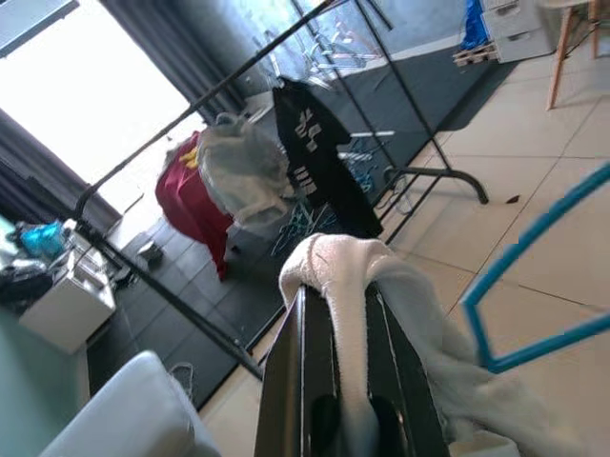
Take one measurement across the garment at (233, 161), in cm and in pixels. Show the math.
True span: about 30.0 cm
Endpoints: (203, 131), (286, 214)
Span in the image = sqrt((286 - 203)^2 + (214 - 131)^2) = 117 px
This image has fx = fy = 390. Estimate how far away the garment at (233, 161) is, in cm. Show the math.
Distance from the camera = focal length * true span / span in the image = 390 * 30.0 / 117 = 100.0 cm
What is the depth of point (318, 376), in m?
0.069
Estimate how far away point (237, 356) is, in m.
1.051
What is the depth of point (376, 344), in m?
0.076
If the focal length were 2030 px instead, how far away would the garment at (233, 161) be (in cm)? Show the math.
Distance from the camera = focal length * true span / span in the image = 2030 * 30.0 / 117 = 520.5 cm
